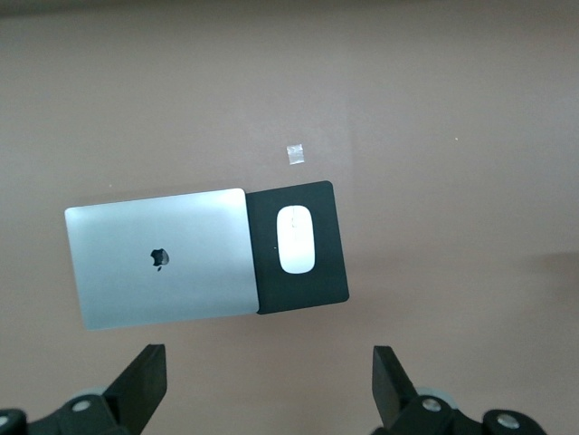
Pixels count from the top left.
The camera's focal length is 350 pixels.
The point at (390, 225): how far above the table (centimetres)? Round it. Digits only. 0
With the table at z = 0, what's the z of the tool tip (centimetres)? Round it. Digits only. 43
